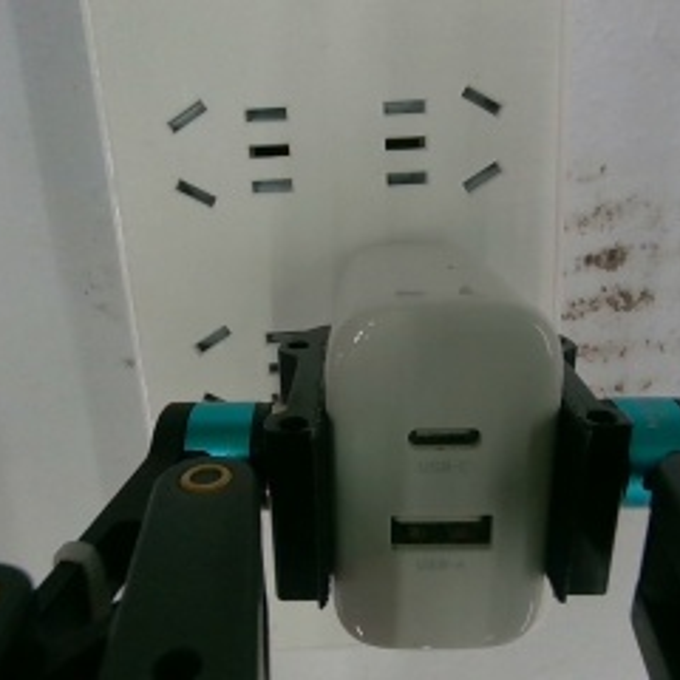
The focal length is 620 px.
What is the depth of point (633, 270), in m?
0.152
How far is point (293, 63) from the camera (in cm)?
11.0
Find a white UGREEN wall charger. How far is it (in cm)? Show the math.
Location: (446, 364)
Edges: (335, 446), (551, 446)
Apparent size = 551 − 335 = 216 px
Real size ≈ 2.9 cm
Distance = focal length × real size / apparent size = 620 × 2.9 / 216 = 8.3 cm
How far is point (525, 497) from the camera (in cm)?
8.5
